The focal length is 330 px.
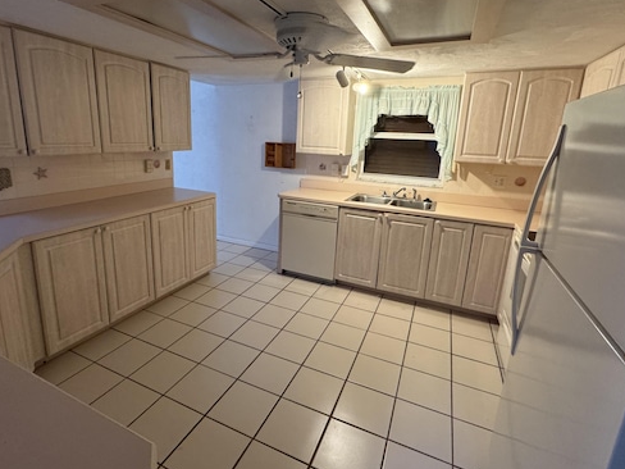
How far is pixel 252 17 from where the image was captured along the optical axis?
5.41 ft

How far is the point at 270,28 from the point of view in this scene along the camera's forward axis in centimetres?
182

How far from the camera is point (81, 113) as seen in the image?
2.24 m

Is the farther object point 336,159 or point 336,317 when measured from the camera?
point 336,159

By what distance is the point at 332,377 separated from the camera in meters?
2.16

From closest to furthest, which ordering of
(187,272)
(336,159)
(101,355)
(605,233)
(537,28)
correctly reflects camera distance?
(605,233) < (537,28) < (101,355) < (187,272) < (336,159)

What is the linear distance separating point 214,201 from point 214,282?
830 mm

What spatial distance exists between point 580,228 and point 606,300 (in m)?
0.26

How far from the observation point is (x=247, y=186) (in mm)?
4281

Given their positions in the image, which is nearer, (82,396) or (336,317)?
(82,396)

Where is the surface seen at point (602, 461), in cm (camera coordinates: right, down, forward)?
(59, 46, 74)

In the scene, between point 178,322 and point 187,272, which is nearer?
point 178,322

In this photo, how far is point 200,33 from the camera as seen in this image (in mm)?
1928

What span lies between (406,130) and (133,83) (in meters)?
2.62

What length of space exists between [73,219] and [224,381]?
1454 millimetres

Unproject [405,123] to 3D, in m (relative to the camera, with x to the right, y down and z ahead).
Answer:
(0.96, -1.17, 3.37)

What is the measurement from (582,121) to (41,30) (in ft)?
9.52

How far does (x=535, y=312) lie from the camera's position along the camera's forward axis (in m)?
1.24

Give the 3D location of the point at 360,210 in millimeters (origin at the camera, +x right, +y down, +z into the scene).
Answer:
(443, -237, 3108)

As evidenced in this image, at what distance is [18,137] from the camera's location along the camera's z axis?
6.33 ft

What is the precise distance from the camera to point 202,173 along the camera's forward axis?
14.8ft

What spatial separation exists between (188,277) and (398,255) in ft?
6.53

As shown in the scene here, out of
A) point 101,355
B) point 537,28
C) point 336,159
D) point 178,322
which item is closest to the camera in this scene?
point 537,28
